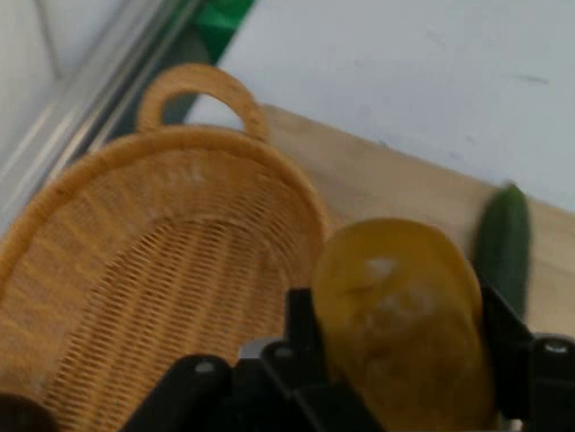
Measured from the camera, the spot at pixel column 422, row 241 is 6.7in away.
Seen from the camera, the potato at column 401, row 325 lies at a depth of 6.0in.
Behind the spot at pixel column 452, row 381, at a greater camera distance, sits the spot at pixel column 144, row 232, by 16.5in.
